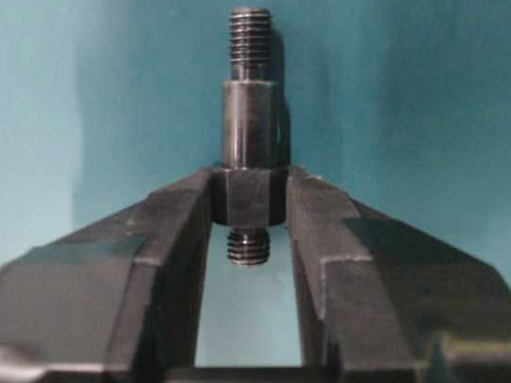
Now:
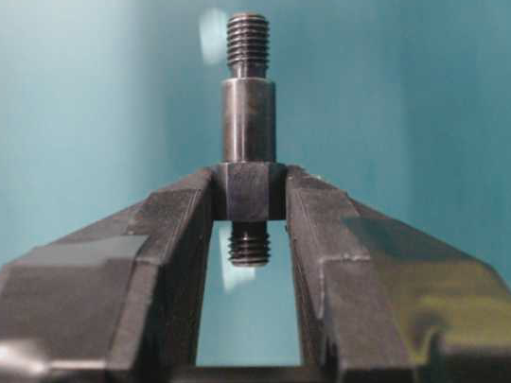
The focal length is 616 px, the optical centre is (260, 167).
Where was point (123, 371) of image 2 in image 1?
on the gripper
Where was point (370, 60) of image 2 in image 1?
out of view
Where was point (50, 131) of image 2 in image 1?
out of view
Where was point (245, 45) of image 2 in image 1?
moved
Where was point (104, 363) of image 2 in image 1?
on the gripper
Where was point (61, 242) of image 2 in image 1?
on the gripper
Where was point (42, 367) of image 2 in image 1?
on the gripper
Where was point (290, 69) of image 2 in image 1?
out of view
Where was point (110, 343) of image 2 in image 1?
on the gripper
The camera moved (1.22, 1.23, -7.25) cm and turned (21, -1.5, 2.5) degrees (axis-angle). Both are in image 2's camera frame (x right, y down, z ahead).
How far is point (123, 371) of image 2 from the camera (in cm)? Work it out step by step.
In image 1: it moves with the camera, so can't triangulate
Estimated depth ≈ 7.0 cm
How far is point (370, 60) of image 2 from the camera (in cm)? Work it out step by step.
In image 1: out of view, so can't triangulate
Estimated depth ≈ 23.8 cm
